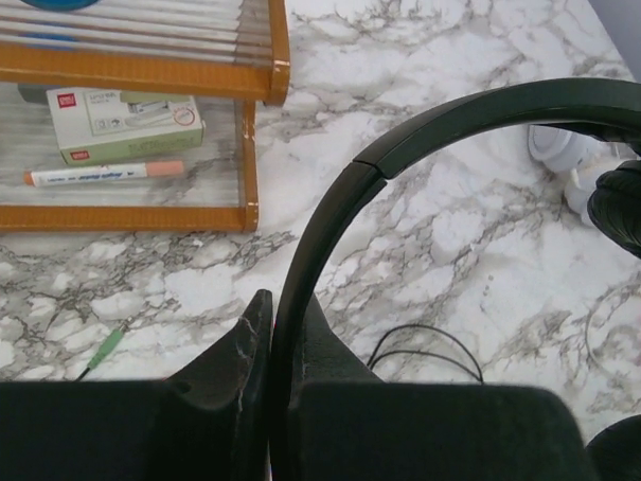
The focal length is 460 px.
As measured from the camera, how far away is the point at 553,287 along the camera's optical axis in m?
0.500

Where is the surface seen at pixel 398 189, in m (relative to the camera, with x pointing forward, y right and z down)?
(0.481, 0.081, -0.053)

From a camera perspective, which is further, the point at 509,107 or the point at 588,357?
the point at 588,357

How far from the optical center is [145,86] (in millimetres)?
266

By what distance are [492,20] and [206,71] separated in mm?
476

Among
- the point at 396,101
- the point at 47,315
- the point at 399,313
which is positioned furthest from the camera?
the point at 396,101

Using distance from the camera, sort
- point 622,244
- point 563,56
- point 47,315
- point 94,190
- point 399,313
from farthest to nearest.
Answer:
point 563,56 > point 399,313 > point 94,190 > point 47,315 > point 622,244

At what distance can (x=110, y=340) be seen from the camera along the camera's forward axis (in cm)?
35.7

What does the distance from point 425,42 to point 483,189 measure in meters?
0.194

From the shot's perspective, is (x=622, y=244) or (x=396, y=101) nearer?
(x=622, y=244)

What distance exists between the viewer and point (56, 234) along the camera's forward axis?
0.372m

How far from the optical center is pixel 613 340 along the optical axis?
1.645ft

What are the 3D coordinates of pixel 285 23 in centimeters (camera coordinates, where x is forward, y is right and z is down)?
(28.4, -2.2, -13.4)

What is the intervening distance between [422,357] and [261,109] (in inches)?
11.40

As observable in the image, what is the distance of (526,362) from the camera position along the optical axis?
462 mm

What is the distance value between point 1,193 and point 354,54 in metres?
0.377

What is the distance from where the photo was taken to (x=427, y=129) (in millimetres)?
96

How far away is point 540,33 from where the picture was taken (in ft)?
2.038

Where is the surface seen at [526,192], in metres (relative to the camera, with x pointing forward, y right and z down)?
(0.529, 0.235, -0.055)

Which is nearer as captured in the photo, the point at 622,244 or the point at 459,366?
the point at 622,244

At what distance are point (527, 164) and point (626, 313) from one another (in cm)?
20.0

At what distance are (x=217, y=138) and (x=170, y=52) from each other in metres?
0.151

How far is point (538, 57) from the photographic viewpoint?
1.987 ft
